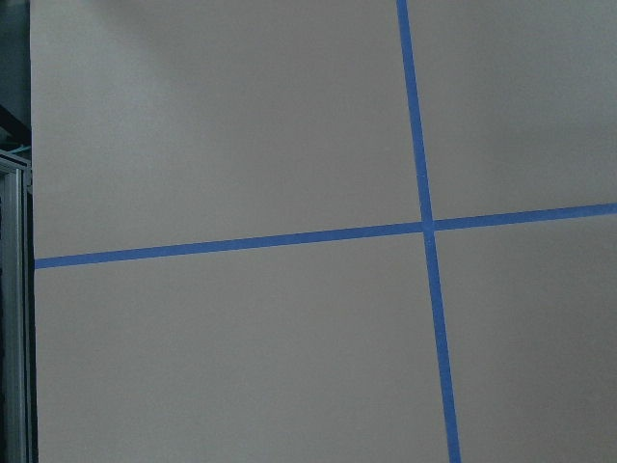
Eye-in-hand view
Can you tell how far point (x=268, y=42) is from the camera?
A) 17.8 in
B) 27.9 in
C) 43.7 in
A
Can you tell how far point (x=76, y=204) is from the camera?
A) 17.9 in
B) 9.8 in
A
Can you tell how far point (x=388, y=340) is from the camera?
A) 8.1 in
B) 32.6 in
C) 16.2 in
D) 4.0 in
C
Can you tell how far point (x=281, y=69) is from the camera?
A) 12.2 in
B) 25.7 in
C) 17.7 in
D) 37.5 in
C
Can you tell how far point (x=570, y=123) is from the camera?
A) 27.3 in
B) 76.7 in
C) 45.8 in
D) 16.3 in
D
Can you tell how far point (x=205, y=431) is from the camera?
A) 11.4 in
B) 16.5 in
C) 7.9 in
B
